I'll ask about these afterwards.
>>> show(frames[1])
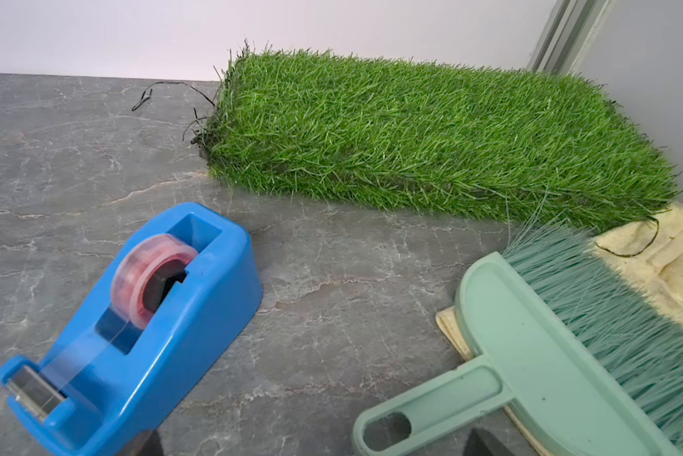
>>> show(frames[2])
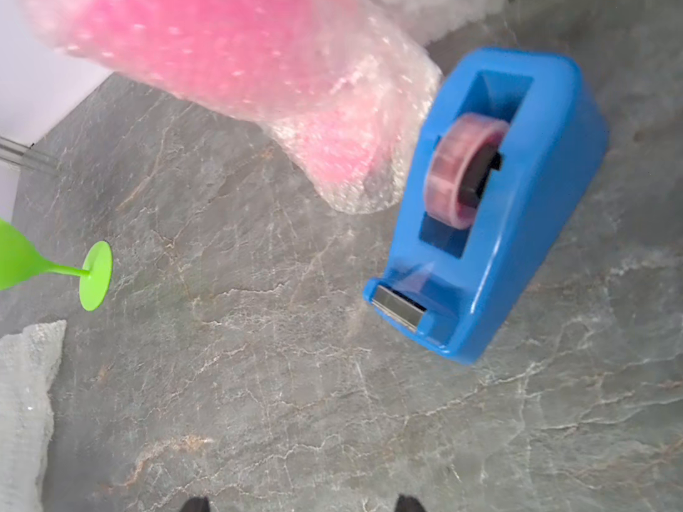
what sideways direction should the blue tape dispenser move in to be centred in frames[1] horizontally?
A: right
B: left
A: right
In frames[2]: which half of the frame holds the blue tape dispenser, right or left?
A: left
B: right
B: right
